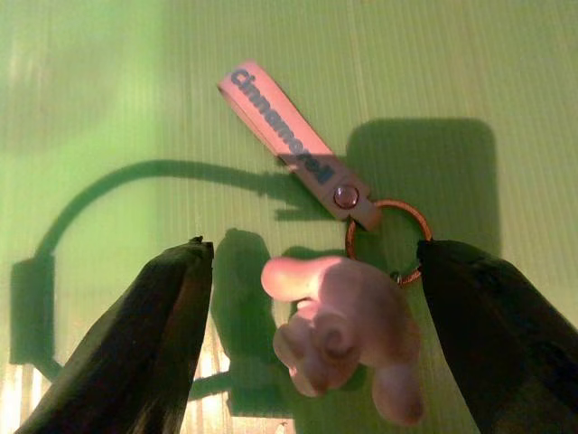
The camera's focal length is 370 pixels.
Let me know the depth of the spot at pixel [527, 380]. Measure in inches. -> 2.4 inches, roughly.
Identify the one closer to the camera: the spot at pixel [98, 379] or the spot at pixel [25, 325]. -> The spot at pixel [98, 379], by the look of it.
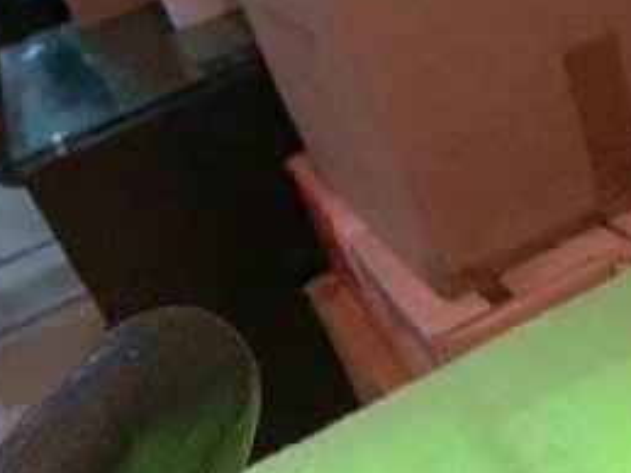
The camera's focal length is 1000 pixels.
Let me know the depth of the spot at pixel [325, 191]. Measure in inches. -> 36.3 inches, roughly.
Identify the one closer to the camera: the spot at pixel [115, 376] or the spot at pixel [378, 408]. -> The spot at pixel [115, 376], by the look of it.
